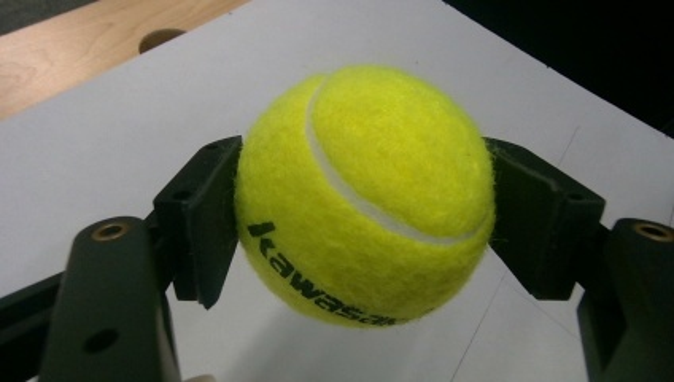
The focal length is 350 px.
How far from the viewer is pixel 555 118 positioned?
0.310m

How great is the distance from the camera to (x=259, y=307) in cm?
18.2

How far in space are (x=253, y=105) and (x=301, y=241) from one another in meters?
0.199

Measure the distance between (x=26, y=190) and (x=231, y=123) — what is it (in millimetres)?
121

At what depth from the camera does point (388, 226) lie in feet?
0.234

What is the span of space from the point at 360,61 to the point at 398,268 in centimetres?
26.4

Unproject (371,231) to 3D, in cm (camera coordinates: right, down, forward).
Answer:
(0.7, 0.8, 7.1)

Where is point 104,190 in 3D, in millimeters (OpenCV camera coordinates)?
(-134, 0, 198)

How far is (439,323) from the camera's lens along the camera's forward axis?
0.197 metres

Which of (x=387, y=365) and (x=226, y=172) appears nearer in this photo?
(x=226, y=172)

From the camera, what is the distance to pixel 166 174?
21.1 cm

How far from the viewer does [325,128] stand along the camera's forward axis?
75 mm

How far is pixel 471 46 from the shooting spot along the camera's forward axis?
0.342 m

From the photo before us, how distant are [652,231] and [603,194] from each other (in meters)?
0.254

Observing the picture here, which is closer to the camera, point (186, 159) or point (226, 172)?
point (226, 172)

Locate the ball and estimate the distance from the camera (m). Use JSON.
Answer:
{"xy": [364, 194], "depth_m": 0.071}

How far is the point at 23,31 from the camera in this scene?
273 millimetres

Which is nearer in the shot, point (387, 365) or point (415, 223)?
point (415, 223)
